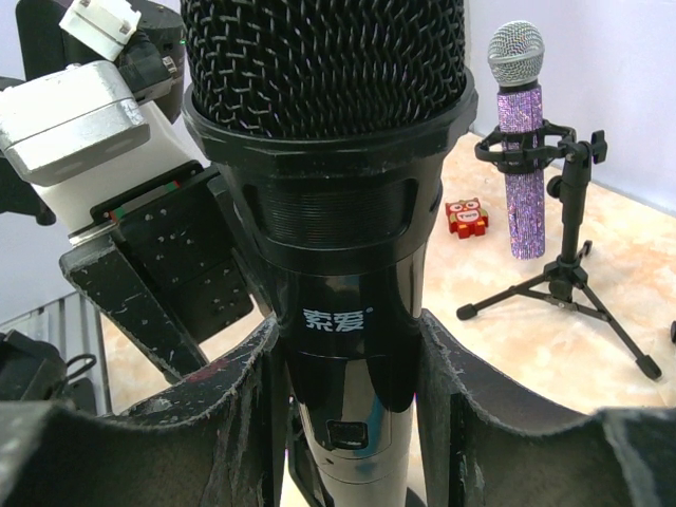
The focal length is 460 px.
deeper object, pixel (479, 217) vs the black microphone at (342, 211): pixel (479, 217)
more remote of pixel (308, 96) and the tripod stand at (566, 242): the tripod stand at (566, 242)
distance camera to pixel (540, 334): 469 millimetres
closer: pixel (235, 213) or pixel (288, 269): pixel (288, 269)
